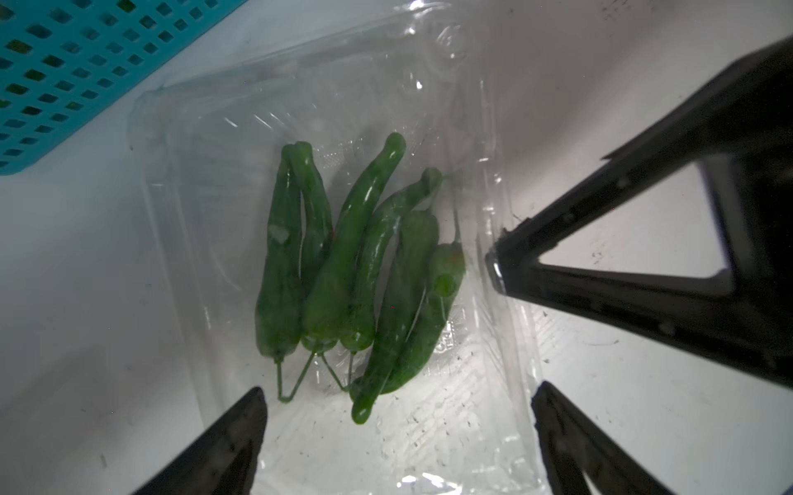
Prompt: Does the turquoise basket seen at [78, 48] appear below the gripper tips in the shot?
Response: no

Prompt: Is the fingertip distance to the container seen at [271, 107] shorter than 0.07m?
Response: no

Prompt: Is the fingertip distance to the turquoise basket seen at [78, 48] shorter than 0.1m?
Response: no

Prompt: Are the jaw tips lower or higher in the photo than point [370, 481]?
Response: higher

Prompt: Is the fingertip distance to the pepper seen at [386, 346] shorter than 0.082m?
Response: yes

